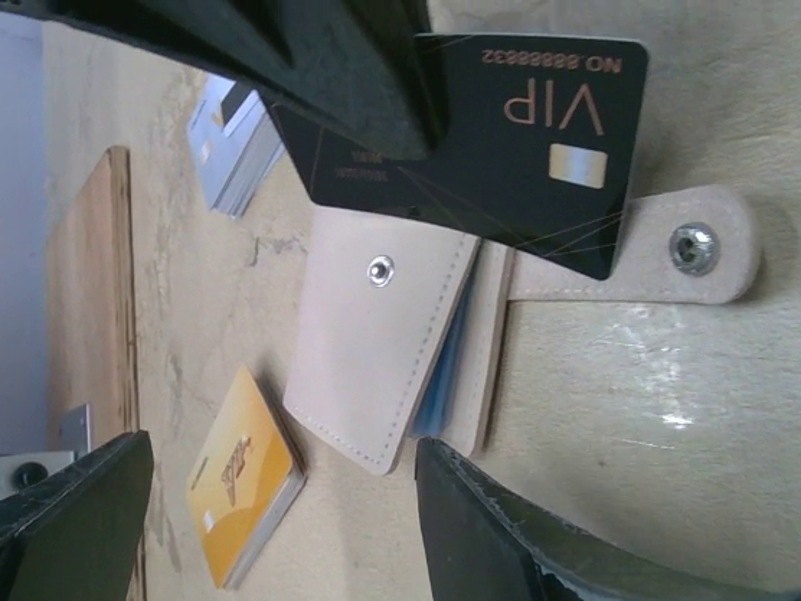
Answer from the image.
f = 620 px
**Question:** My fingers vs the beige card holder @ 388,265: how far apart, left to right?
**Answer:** 2.9 cm to the right

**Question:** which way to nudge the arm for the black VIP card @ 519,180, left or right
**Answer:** right

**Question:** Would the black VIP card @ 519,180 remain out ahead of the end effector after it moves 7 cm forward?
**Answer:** no

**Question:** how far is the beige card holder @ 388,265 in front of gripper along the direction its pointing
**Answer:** 5.4 cm

